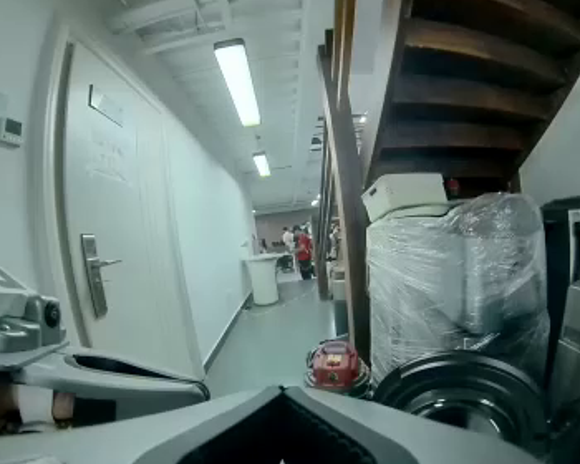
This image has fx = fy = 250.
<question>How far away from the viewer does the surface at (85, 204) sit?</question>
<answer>84.9 centimeters</answer>
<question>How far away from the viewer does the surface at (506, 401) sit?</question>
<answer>36.7 centimeters</answer>
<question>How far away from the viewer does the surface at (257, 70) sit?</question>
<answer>210.6 centimeters</answer>
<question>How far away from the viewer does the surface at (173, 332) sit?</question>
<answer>145.2 centimeters</answer>
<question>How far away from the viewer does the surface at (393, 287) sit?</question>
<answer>90.8 centimeters</answer>
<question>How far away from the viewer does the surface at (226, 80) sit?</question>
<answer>170.8 centimeters</answer>
